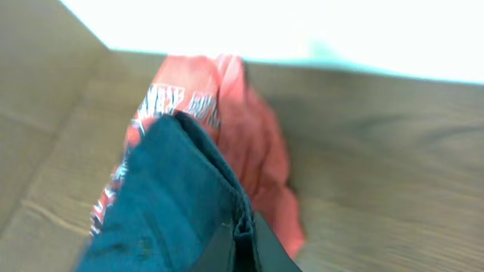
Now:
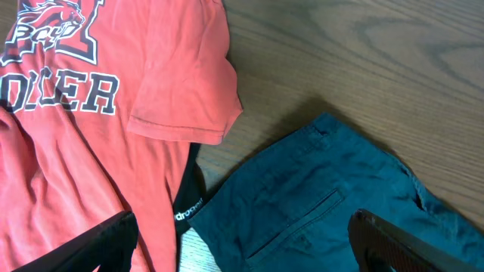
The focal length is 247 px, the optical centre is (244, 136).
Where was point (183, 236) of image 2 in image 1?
out of view
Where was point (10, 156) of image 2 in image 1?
out of view
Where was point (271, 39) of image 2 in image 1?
[332, 159]
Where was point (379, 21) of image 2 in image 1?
[454, 130]
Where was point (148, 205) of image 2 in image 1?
out of view
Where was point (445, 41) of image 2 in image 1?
out of view
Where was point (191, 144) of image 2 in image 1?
out of view
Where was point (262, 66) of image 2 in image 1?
[326, 188]
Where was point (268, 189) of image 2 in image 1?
out of view
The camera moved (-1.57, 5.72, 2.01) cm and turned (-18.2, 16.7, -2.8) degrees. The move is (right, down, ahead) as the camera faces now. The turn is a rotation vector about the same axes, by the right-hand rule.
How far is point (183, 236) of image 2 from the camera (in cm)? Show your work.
Match in image 1: out of view, so can't triangulate
Estimated depth ≈ 31.1 cm
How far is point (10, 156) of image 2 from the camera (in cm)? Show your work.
Match in image 1: out of view, so can't triangulate
Estimated depth ≈ 27.6 cm
